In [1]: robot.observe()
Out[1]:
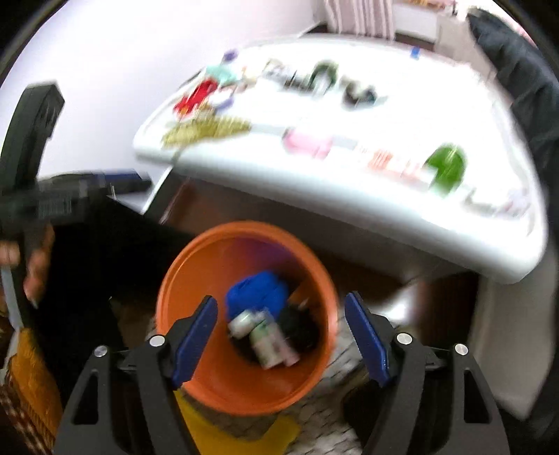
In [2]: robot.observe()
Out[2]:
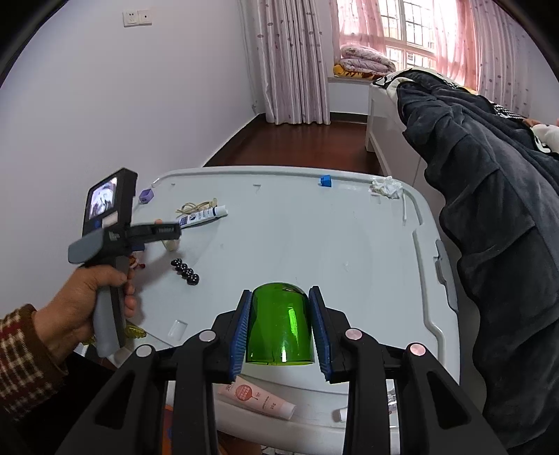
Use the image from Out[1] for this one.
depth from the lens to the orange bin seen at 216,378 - 0.27m
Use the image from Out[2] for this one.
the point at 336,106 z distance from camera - 1.63m
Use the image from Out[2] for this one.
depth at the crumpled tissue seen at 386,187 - 0.34m
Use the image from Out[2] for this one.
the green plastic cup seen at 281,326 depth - 0.10m
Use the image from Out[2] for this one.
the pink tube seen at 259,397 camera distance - 0.16m
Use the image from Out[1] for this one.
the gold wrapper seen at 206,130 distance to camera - 0.22m
